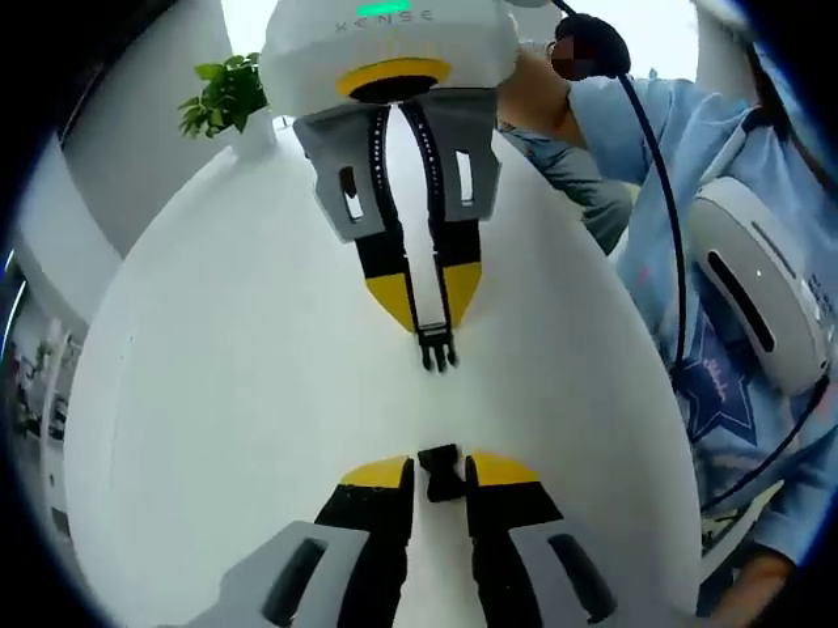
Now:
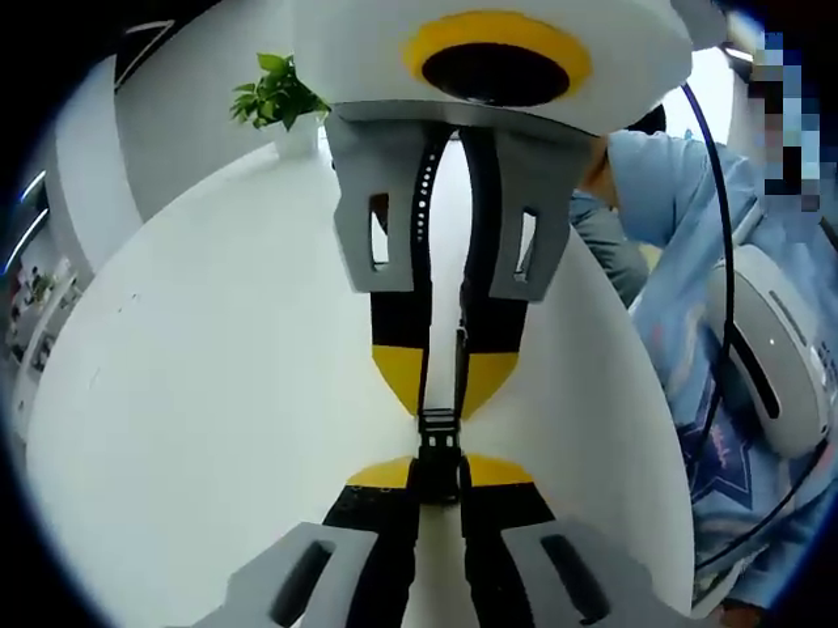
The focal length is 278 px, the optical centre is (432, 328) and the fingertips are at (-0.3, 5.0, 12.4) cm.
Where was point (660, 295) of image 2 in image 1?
[640, 236]
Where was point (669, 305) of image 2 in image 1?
[651, 246]
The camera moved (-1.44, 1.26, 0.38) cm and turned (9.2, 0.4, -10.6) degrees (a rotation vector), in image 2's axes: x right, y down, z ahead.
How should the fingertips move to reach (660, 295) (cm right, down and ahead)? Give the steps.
Match in image 1: (640, 236)
Lens distortion: too large to triangulate
Estimated depth ≈ 19.9 cm
Right of the camera ≈ 22.0 cm
Down from the camera ≈ -3.3 cm
From the fingertips = (right, down, depth) - fingertips = (22.0, -3.3, 19.9) - (-0.3, 5.0, 12.4) = (22.3, -8.3, 7.5) cm
If I closed now, would that point be between the fingertips? no
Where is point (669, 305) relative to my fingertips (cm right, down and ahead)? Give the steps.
Match in image 1: (651, 246)
Lens distortion: too large to triangulate
Estimated depth ≈ 18.2 cm
Right of the camera ≈ 21.5 cm
Down from the camera ≈ -2.1 cm
From the fingertips = (right, down, depth) - fingertips = (21.5, -2.1, 18.2) - (-0.3, 5.0, 12.4) = (21.8, -7.1, 5.8) cm
If I closed now, would that point be between the fingertips? no
